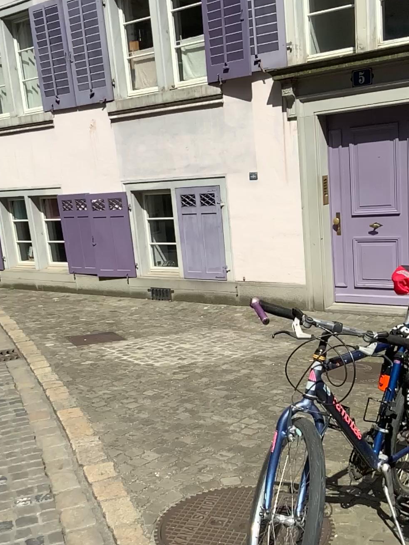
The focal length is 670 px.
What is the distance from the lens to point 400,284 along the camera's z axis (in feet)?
8.56

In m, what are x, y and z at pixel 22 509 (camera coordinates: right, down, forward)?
(-0.84, 1.09, 3.00)

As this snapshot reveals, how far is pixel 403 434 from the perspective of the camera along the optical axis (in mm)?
2490

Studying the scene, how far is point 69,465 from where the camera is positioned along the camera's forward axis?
3476 mm

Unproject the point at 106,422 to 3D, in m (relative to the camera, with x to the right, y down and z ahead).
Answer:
(-0.59, 0.91, 4.01)

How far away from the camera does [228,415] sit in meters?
3.95

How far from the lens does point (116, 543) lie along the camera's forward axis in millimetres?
2612

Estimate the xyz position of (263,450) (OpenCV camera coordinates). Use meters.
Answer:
(0.31, 0.93, 3.44)

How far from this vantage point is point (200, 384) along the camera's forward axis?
4577 mm

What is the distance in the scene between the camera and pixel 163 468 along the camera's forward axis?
327cm

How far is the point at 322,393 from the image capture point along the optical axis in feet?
7.06

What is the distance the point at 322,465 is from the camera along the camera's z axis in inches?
85.2
